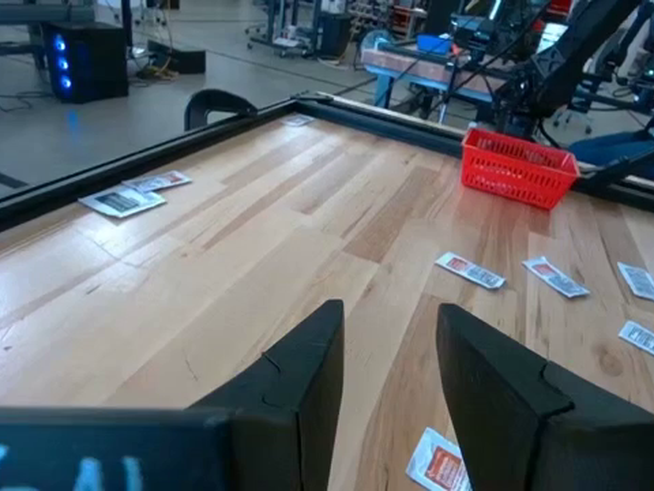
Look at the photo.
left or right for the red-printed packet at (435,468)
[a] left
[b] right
[b]
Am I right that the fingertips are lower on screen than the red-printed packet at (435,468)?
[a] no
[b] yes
[a]
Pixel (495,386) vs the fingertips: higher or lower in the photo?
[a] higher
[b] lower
[b]
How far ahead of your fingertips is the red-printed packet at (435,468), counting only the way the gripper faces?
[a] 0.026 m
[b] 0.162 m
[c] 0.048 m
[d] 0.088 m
[d]
